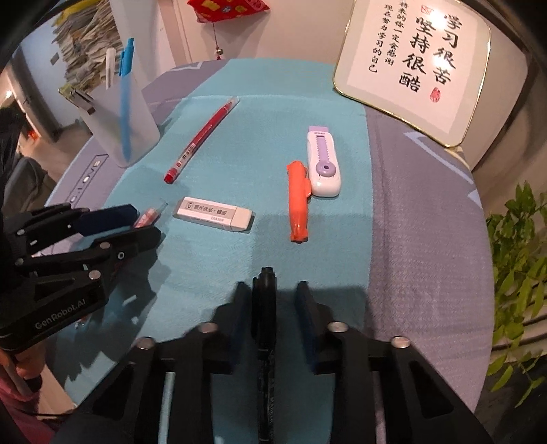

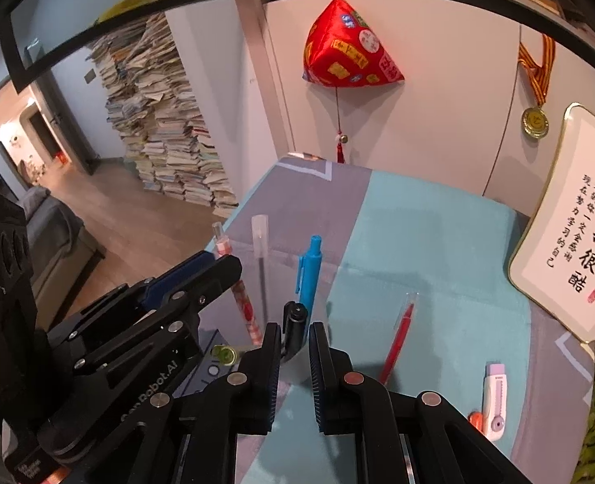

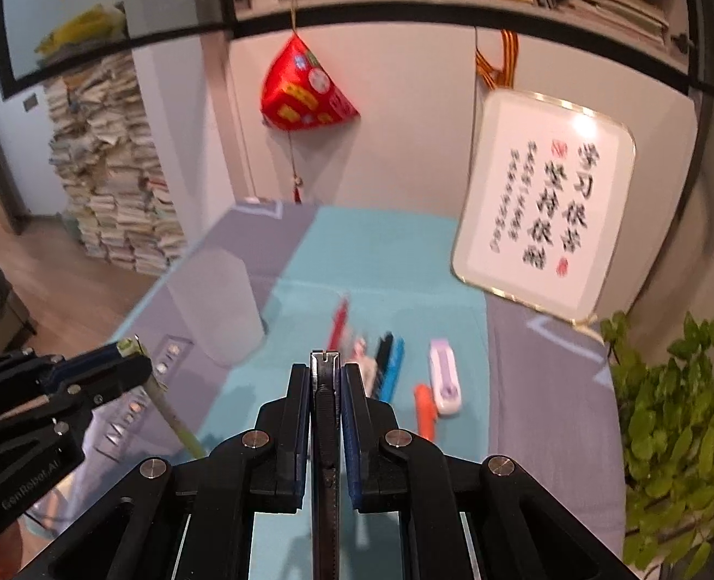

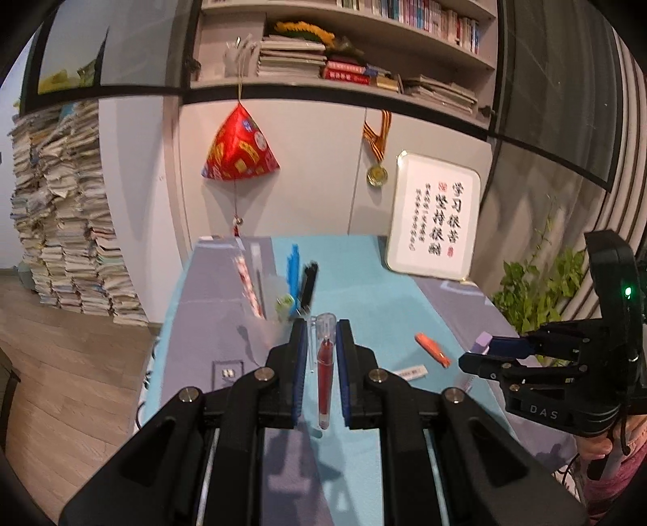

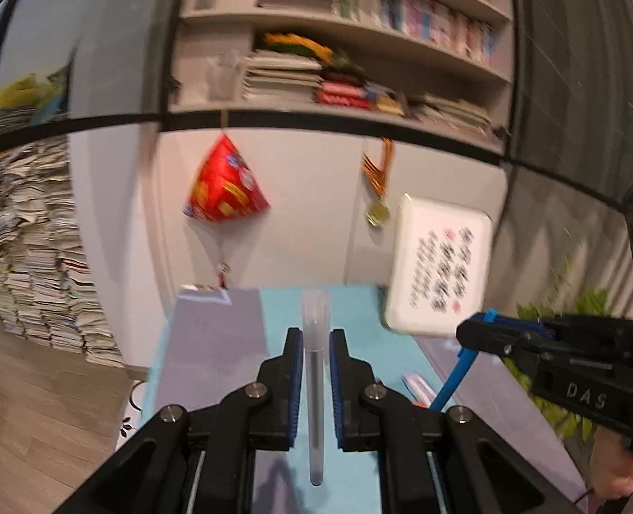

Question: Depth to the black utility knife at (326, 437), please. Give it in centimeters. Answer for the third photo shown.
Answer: 10.0 cm

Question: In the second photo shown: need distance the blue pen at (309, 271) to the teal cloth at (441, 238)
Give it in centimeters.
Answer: 22.3 cm

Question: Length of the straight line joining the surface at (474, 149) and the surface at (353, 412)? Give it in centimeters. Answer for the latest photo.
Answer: 89.0 cm

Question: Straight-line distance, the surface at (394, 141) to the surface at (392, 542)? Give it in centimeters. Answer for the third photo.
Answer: 66.0 cm

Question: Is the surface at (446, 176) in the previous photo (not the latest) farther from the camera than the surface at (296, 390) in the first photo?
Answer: yes

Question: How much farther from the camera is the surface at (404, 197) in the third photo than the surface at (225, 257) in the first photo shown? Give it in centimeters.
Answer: 58.1 cm

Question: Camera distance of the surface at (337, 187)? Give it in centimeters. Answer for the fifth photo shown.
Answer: 68.7 cm

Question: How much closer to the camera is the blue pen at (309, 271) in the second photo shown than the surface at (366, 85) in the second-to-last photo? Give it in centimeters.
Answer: 41.5 cm

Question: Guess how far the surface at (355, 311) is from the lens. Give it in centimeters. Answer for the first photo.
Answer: 11.8 cm

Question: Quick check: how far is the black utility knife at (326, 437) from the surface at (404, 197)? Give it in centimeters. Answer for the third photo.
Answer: 67.8 cm

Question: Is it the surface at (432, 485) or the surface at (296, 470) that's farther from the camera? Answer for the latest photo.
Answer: the surface at (296, 470)

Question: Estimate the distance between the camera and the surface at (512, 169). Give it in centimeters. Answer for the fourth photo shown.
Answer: 69.7 cm

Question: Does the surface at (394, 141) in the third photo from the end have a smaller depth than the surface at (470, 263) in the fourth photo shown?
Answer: no

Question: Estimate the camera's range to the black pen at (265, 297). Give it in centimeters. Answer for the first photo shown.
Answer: 11.3 cm

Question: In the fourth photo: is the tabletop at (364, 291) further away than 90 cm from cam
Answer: no

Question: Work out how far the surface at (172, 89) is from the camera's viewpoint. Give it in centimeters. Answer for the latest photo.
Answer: 53.0 cm

